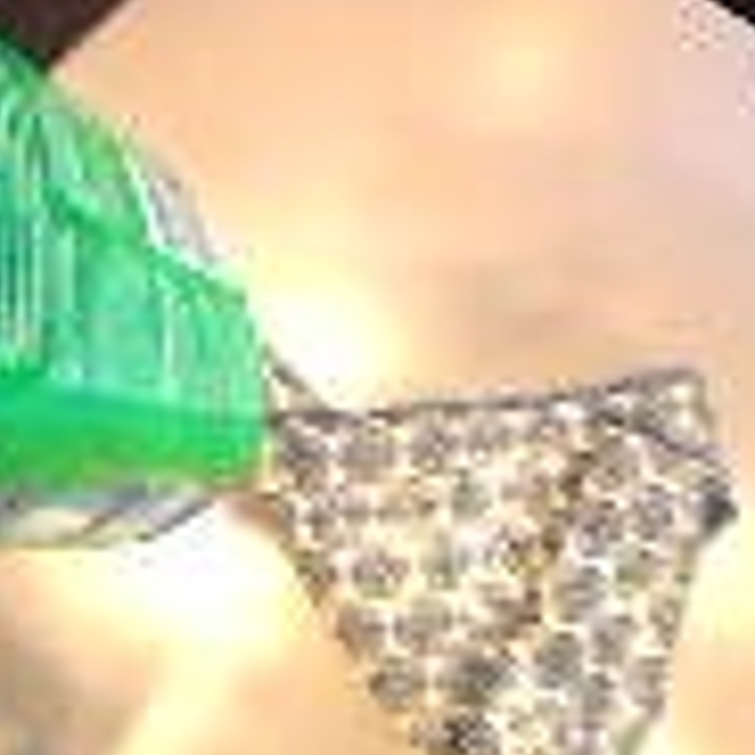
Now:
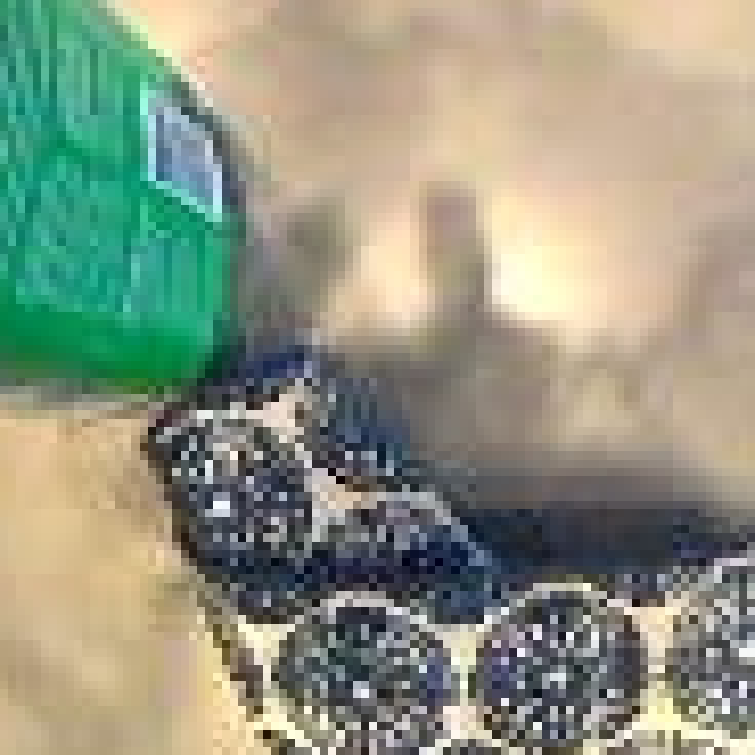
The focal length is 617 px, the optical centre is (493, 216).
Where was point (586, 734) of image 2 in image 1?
[380, 475]
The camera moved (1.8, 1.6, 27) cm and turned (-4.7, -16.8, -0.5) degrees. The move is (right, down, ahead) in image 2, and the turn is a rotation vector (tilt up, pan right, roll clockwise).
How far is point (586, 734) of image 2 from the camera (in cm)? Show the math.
In image 1: (380, 475)
Lens distortion: too large to triangulate
Depth ≈ 10.9 cm
